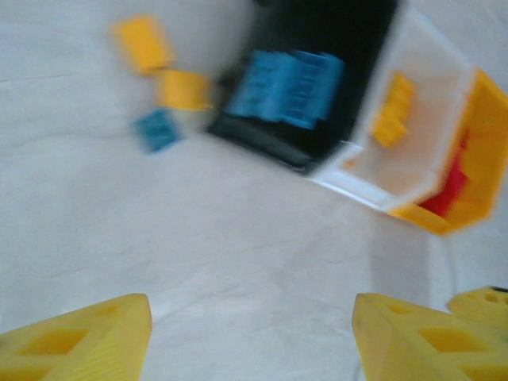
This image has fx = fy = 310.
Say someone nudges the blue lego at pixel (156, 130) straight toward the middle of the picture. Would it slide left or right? Right
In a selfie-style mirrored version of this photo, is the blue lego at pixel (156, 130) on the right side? Yes
